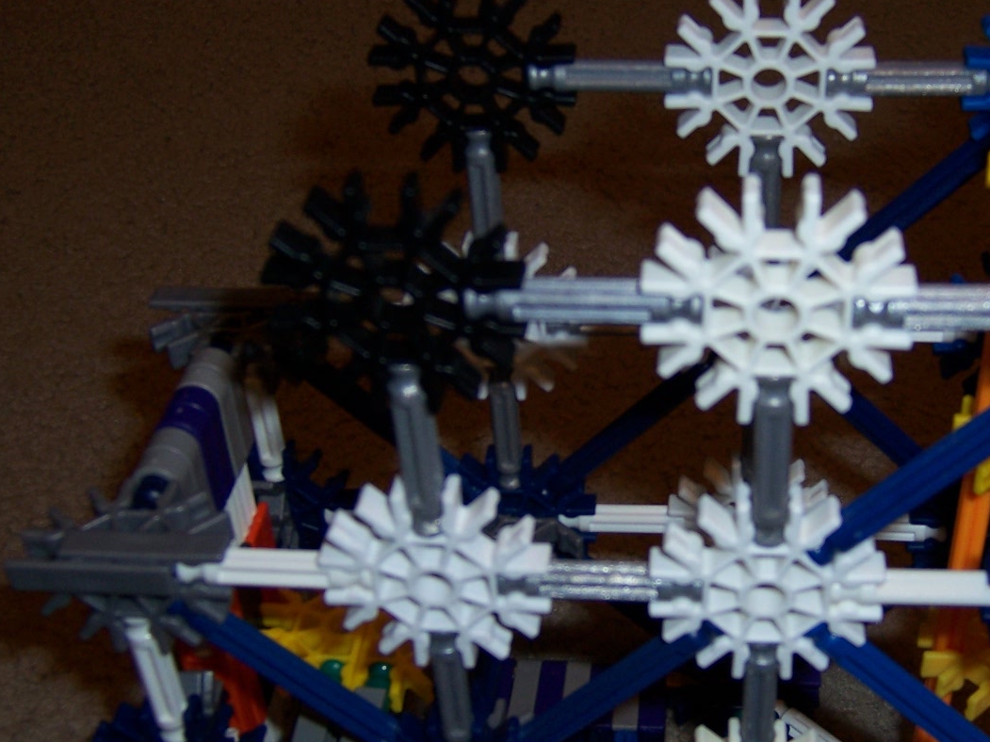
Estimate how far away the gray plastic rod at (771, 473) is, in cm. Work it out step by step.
Endpoints: (770, 379), (765, 545)
Actual size ≈ 2.5 cm
Apparent size = sqrt((770 - 765)^2 + (545 - 379)^2) = 166 px
Focal length ≈ 1390 px
Depth = focal length * actual size / apparent size = 1390 * 2.5 / 166 = 20.9 cm
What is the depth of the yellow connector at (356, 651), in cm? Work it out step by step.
Endpoints: (261, 597), (431, 686)
Actual size ≈ 4.1 cm
Apparent size = sqrt((431 - 261)^2 + (686 - 597)^2) = 192 px
Depth = focal length * actual size / apparent size = 1390 * 4.1 / 192 = 29.7 cm
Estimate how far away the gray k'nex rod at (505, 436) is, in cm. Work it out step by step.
Endpoints: (501, 381), (513, 490)
Actual size ≈ 2.4 cm
Apparent size = sqrt((513 - 501)^2 + (490 - 381)^2) = 110 px
Depth = focal length * actual size / apparent size = 1390 * 2.4 / 110 = 30.3 cm
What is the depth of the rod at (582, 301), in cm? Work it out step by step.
Endpoints: (464, 300), (700, 304)
Actual size ≈ 3.3 cm
Apparent size = sqrt((700 - 464)^2 + (304 - 300)^2) = 236 px
Depth = focal length * actual size / apparent size = 1390 * 3.3 / 236 = 19.4 cm
